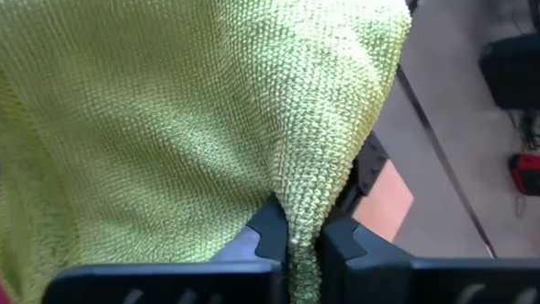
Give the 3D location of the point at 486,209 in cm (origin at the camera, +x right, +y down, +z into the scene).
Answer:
(203.9, 54.6, 281.1)

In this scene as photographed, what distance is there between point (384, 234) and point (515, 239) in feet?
12.953

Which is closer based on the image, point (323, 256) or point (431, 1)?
point (323, 256)

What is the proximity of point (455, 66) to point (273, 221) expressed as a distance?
2873 millimetres

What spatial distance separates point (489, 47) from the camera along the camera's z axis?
2715 millimetres

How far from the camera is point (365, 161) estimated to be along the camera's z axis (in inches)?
13.79

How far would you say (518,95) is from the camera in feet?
9.195

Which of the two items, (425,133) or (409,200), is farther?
(425,133)

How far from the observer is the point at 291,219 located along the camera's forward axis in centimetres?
8.2

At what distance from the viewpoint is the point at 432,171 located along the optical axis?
2.227m

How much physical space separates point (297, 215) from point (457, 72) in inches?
113.76

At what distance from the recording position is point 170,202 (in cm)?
14.1

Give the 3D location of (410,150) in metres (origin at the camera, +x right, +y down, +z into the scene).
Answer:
(0.962, -0.013, 2.053)

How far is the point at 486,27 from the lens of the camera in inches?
106.30

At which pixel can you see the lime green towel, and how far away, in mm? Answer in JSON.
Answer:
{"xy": [301, 224], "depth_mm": 80}

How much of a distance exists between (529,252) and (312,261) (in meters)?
4.812

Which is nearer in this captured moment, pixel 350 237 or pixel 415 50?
pixel 350 237

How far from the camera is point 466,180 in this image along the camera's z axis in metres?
2.542
